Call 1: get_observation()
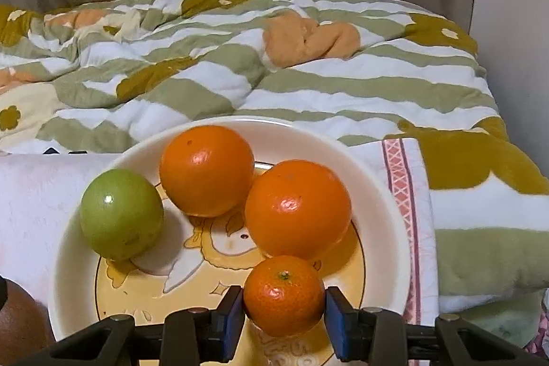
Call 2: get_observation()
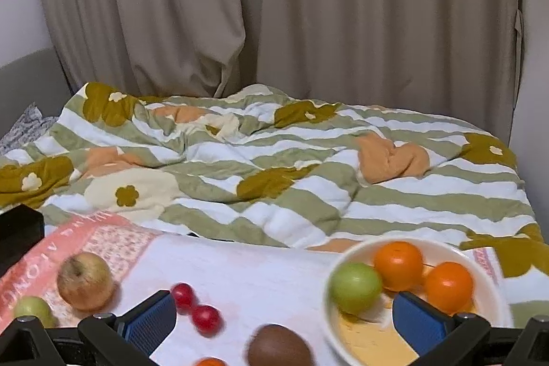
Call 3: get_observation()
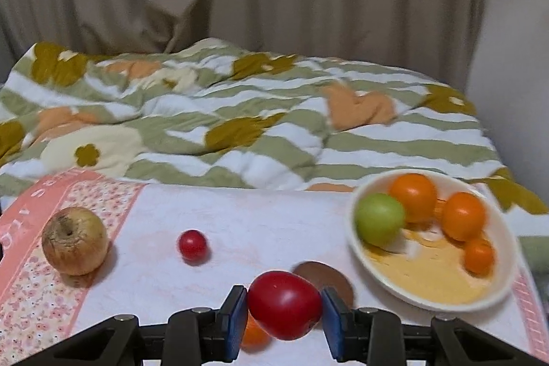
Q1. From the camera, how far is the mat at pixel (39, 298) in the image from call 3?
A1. 30.2cm

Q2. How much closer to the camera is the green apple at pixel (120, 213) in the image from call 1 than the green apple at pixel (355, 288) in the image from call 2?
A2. 16.4cm

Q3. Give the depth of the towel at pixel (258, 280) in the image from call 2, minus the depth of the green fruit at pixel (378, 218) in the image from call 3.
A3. 7.9cm

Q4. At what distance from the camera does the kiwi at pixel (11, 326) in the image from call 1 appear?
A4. 14.8cm

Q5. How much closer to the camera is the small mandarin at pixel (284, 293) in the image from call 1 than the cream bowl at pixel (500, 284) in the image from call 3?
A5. 17.5cm

